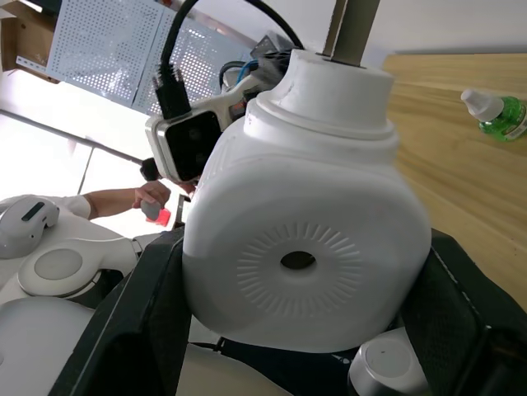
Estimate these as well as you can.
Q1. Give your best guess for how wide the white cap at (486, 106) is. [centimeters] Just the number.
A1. 3.7

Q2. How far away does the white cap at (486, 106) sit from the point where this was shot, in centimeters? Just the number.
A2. 32.6

